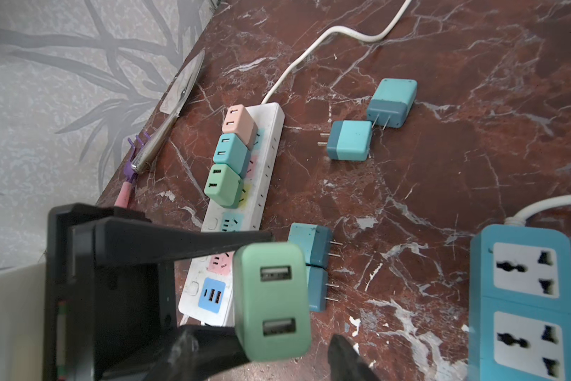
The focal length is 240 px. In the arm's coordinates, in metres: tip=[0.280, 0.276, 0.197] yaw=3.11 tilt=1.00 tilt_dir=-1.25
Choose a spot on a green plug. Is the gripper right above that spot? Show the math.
Green plug: pixel (269, 266)
Where the gripper would land: (259, 345)
Gap right in the picture ≈ 0.011 m
Gap up in the picture ≈ 0.025 m
Picture right, in the arm's axes = (cos(yaw), sin(yaw)) = (cos(3.11), sin(3.11)) = (-1.000, 0.032)
Picture up, in the arm's axes = (-sin(yaw), cos(yaw)) = (-0.032, -1.000)
Move = gap right × picture right + gap up × picture up = 0.011 × (-1.000, 0.032) + 0.025 × (-0.032, -1.000) = (-0.012, -0.025) m
Target = tip + move = (0.280, 0.276) + (-0.012, -0.025) = (0.268, 0.251) m
Distance to move = √((-0.012)² + (-0.025)²) = 0.028 m
Lined up (within 0.02 m)? 0.028 ≥ 0.02, so no
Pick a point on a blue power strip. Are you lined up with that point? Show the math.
Blue power strip: pixel (524, 339)
Where the gripper would land: (259, 345)
Gap right in the picture ≈ 0.128 m
Gap up in the picture ≈ 0.002 m
Picture right, in the arm's axes = (cos(yaw), sin(yaw)) = (cos(3.11), sin(3.11)) = (-1.000, 0.032)
Picture up, in the arm's axes = (-sin(yaw), cos(yaw)) = (-0.032, -1.000)
Move = gap right × picture right + gap up × picture up = 0.128 × (-1.000, 0.032) + 0.002 × (-0.032, -1.000) = (-0.128, 0.002) m
Target = tip + move = (0.280, 0.276) + (-0.128, 0.002) = (0.152, 0.278) m
Distance to move = √((-0.128)² + 0.002²) = 0.128 m
Lined up (within 0.02 m)? 0.128 ≥ 0.02, so no
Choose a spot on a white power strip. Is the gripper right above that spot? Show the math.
White power strip: pixel (243, 218)
Where the gripper would land: (259, 345)
Gap right in the picture ≈ -0.104 m
Gap up in the picture ≈ 0.131 m
Picture right, in the arm's axes = (cos(yaw), sin(yaw)) = (cos(3.11), sin(3.11)) = (-1.000, 0.032)
Picture up, in the arm's axes = (-sin(yaw), cos(yaw)) = (-0.032, -1.000)
Move = gap right × picture right + gap up × picture up = -0.104 × (-1.000, 0.032) + 0.131 × (-0.032, -1.000) = (0.100, -0.134) m
Target = tip + move = (0.280, 0.276) + (0.100, -0.134) = (0.380, 0.142) m
Distance to move = √(0.100² + (-0.134)²) = 0.167 m
Lined up (within 0.02 m)? 0.167 ≥ 0.02, so no
